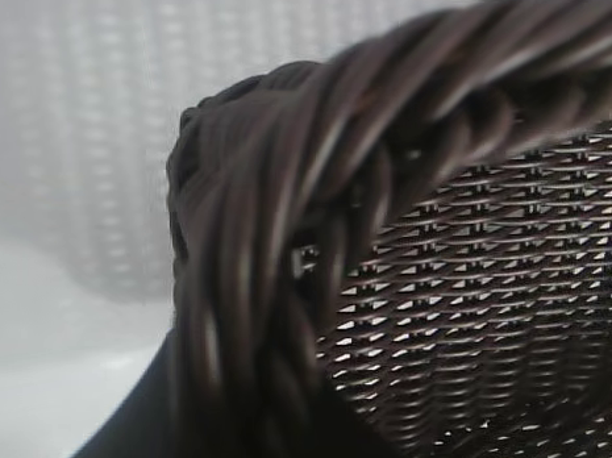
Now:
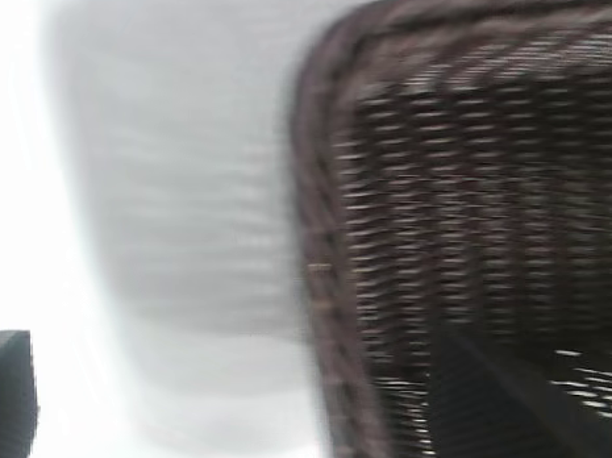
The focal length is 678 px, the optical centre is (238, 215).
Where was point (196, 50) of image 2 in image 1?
out of view
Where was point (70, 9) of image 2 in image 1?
out of view
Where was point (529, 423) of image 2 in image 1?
on the gripper
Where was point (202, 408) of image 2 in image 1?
out of view
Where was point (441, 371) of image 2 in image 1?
on the gripper
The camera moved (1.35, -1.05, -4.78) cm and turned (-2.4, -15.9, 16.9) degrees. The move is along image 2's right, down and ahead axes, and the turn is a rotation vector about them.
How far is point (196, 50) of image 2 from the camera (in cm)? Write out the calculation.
Same point in image 1: out of view, so can't triangulate
Estimated depth ≈ 29.2 cm
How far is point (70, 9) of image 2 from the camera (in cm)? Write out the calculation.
Same point in image 1: out of view, so can't triangulate
Estimated depth ≈ 28.0 cm
